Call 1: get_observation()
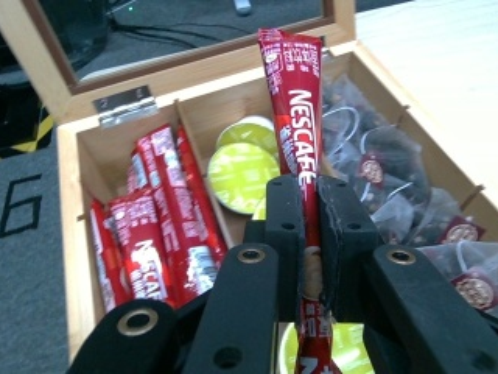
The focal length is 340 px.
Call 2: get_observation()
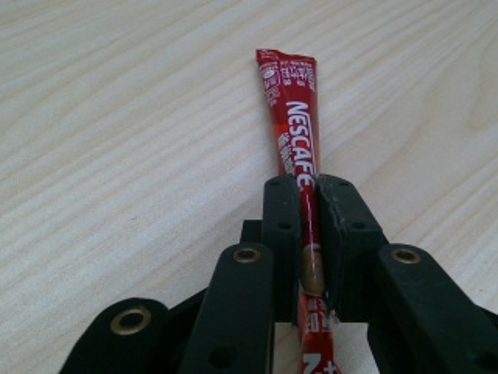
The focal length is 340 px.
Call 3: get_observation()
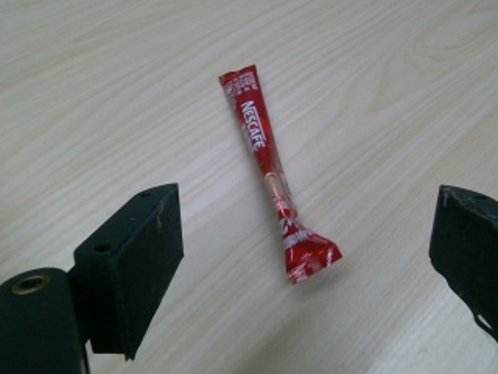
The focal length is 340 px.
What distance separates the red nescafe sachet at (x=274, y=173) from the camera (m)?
0.186
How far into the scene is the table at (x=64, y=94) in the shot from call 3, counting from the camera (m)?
0.234
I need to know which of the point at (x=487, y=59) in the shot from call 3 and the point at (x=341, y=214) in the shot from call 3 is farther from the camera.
point at (x=487, y=59) in the shot from call 3
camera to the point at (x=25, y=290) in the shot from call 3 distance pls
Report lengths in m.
0.066
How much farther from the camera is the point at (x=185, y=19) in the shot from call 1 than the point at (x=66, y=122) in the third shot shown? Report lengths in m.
1.443
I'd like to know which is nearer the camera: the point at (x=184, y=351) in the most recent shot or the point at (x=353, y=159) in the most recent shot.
point at (x=184, y=351) in the most recent shot
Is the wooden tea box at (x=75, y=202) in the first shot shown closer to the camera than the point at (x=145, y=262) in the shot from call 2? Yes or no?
No
